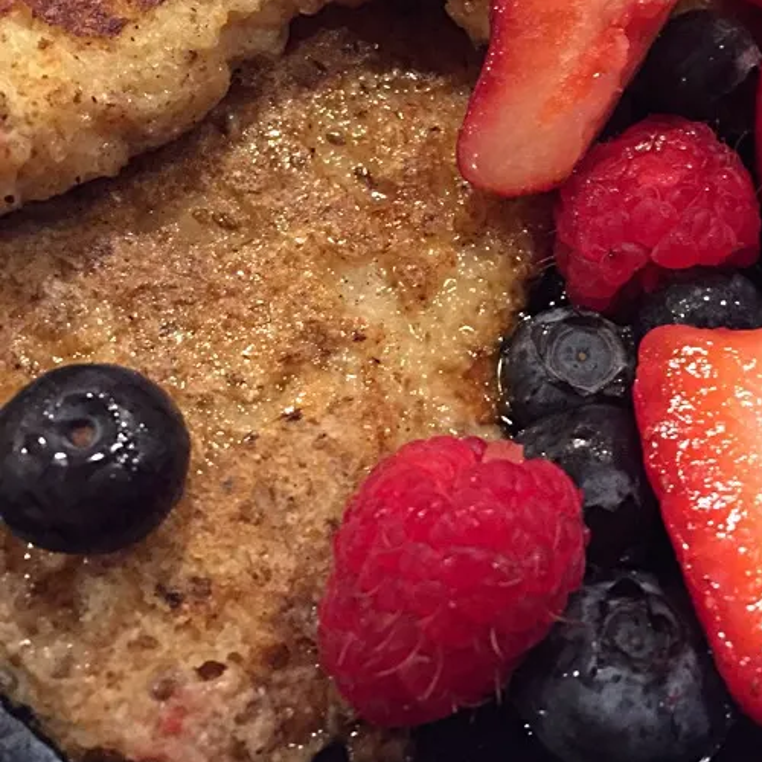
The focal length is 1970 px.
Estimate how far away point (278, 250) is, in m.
0.165
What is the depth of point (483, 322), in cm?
16.6
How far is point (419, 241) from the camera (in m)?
0.168
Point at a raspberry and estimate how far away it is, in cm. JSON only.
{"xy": [447, 575], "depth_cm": 13.9}
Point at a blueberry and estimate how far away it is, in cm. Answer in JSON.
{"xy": [625, 686], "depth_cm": 14.2}
